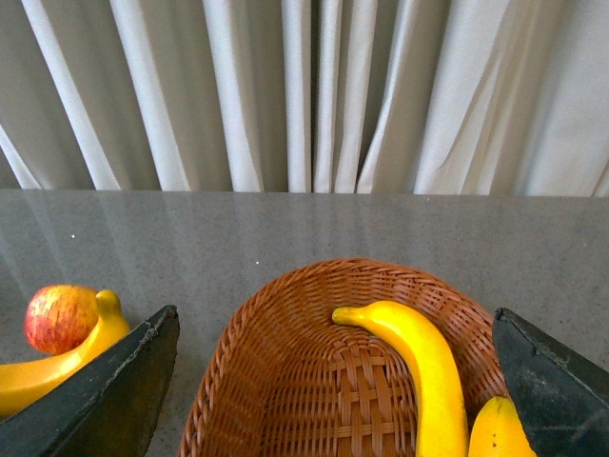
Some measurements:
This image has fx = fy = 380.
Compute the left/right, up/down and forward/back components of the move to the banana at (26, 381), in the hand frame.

Left 24.1 centimetres, down 19.5 centimetres, forward 13.3 centimetres.

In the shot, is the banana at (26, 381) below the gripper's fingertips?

Yes.

